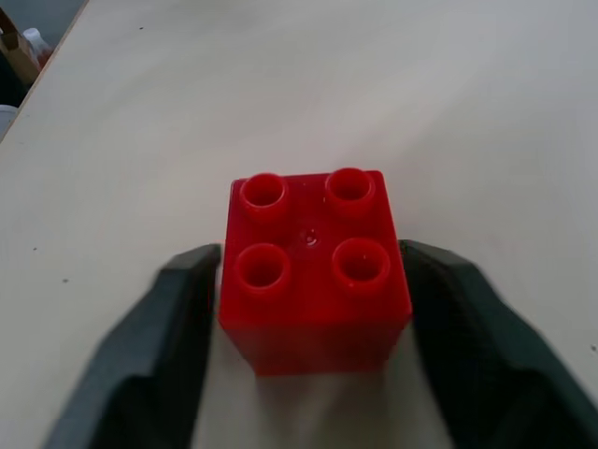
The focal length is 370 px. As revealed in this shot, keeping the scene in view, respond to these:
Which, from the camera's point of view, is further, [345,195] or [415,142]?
[415,142]

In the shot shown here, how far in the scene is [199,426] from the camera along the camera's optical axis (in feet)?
0.270

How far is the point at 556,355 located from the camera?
0.198ft

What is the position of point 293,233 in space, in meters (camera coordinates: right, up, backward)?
(0.000, -0.002, -0.076)

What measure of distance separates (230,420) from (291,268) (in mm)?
41

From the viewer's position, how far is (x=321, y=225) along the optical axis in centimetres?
7.6

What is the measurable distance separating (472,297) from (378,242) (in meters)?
0.020

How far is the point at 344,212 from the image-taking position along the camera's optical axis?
0.249 ft

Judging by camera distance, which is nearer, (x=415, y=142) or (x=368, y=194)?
(x=368, y=194)

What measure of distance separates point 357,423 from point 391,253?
0.040 meters

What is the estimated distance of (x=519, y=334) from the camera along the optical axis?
0.062 metres

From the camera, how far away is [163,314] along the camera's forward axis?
2.76 inches

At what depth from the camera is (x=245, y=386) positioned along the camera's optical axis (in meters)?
0.087

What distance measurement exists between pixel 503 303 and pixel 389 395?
0.034m

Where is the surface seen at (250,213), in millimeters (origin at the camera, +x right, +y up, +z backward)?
(-9, 2, -75)

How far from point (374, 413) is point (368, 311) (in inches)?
1.27

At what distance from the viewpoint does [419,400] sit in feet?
0.268

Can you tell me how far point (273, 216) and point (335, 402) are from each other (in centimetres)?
4.5

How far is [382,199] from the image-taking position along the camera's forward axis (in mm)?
79

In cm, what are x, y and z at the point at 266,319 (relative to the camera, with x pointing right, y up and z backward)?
(-0.5, -1.7, -6.5)
